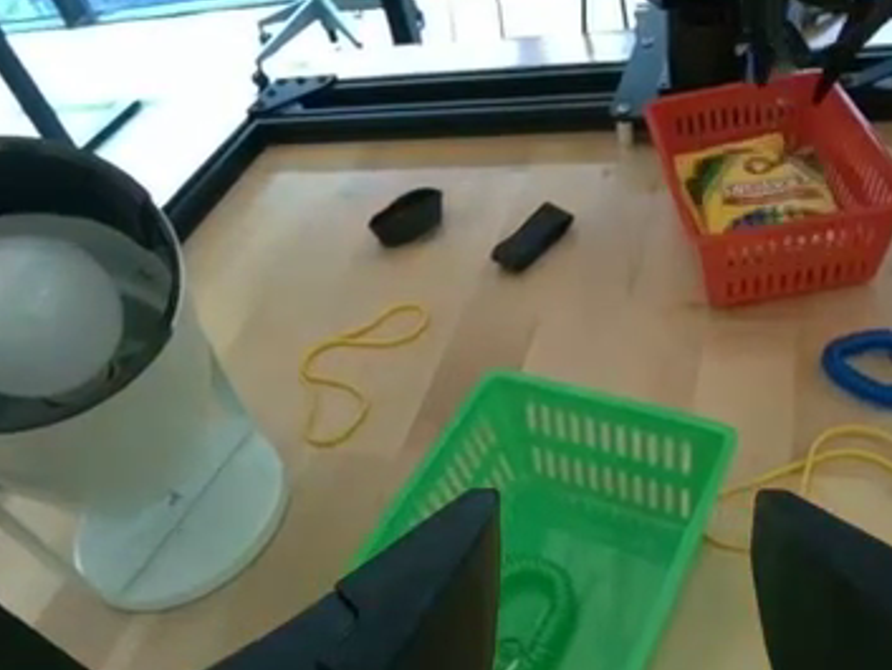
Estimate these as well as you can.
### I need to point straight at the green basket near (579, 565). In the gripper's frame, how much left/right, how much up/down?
0.2cm to the right, then 13.4cm down

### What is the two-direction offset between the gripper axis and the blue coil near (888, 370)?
15.3cm to the right, then 7.2cm down

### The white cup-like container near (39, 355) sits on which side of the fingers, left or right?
Left

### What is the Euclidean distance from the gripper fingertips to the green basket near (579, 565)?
24.3cm

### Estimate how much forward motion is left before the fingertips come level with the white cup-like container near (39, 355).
16.7cm

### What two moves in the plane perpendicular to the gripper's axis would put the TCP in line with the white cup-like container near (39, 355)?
18.5cm to the left, then 3.0cm down

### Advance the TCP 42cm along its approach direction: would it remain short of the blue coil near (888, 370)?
No

